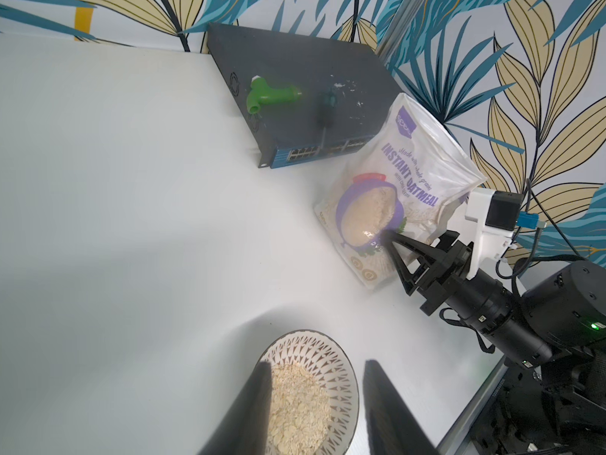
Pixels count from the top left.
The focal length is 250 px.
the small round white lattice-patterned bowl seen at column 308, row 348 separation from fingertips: 204 millimeters
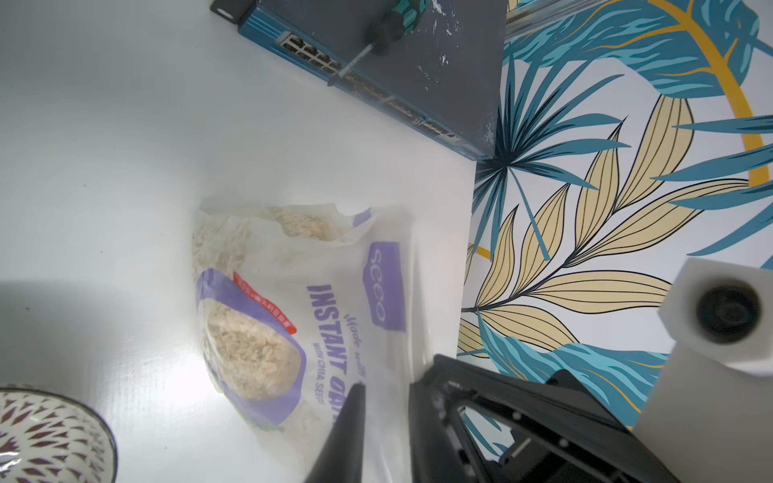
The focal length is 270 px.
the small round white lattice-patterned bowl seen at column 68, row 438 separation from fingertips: 198 millimeters
